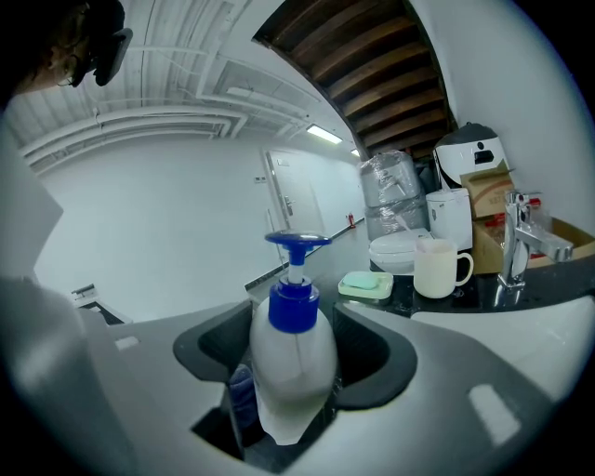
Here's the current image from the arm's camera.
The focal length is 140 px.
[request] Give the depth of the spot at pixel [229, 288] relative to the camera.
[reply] Approx. 1.66 m.
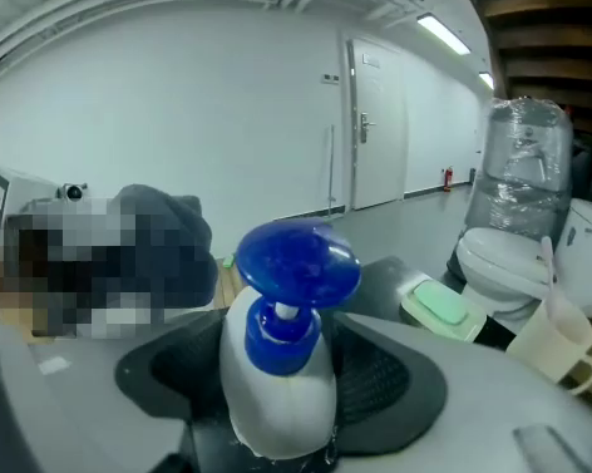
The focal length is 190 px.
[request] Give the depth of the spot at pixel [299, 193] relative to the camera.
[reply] Approx. 1.97 m.
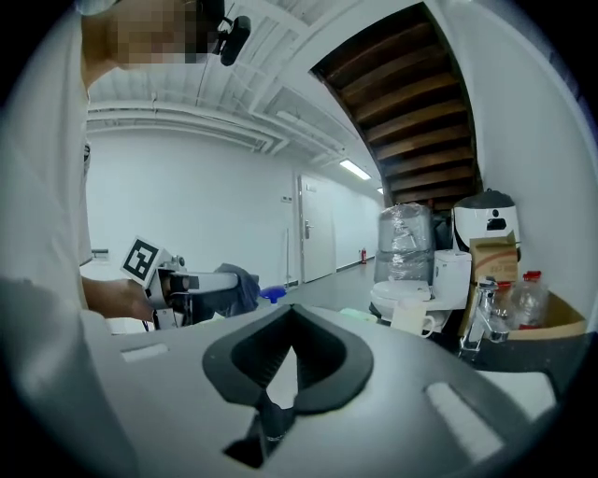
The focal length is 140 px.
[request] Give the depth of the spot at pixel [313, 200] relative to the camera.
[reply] Approx. 2.73 m.
